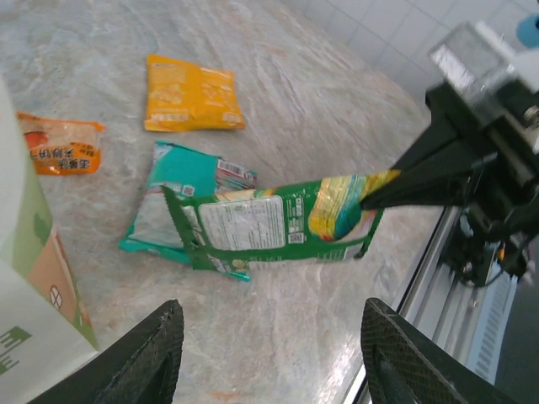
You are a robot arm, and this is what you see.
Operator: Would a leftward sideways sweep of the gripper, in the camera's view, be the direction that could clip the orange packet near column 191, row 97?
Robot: Yes.
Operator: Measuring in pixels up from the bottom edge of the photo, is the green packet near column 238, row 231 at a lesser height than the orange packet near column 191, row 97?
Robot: Yes.
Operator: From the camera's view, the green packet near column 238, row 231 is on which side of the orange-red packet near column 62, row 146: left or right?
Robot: Right.
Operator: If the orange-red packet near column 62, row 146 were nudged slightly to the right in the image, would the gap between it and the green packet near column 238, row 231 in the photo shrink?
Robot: Yes.
